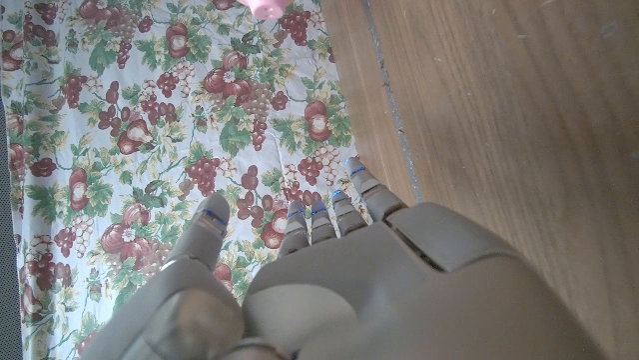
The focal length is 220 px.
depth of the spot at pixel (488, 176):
0.16 m
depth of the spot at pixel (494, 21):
0.13 m
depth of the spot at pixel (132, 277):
0.51 m
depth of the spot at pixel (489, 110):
0.14 m
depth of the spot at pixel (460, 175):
0.19 m
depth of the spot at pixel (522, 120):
0.12 m
